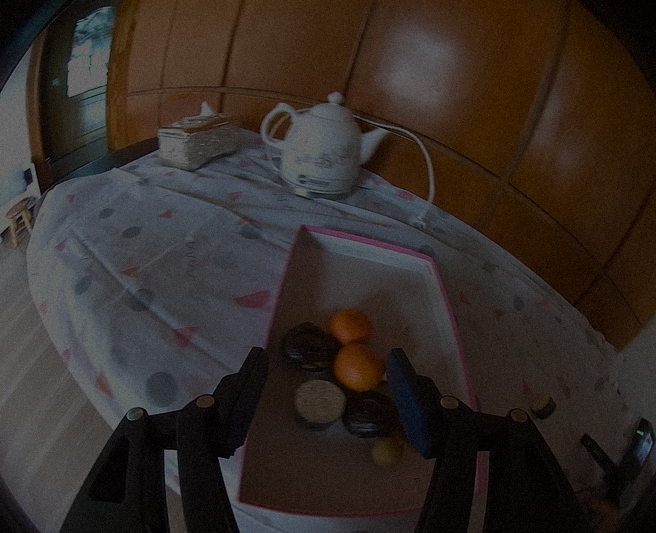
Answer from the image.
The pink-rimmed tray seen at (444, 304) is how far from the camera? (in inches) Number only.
10.8
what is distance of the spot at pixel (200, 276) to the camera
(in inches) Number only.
10.0
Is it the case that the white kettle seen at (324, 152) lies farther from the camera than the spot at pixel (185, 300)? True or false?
True
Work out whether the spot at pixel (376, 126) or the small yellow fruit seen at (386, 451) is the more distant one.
spot at pixel (376, 126)
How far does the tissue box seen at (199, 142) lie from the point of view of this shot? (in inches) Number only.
16.1
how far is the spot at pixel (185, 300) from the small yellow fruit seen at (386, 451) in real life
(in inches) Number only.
8.9
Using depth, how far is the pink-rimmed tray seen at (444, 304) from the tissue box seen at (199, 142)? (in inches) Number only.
20.7
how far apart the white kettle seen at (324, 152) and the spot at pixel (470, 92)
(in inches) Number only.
12.9
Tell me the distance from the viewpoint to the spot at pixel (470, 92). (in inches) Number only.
12.6
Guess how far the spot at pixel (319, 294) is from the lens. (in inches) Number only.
10.7
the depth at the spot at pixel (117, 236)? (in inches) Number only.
10.3
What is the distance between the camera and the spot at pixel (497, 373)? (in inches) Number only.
10.1
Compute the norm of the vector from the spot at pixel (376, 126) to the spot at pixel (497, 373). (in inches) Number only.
20.0
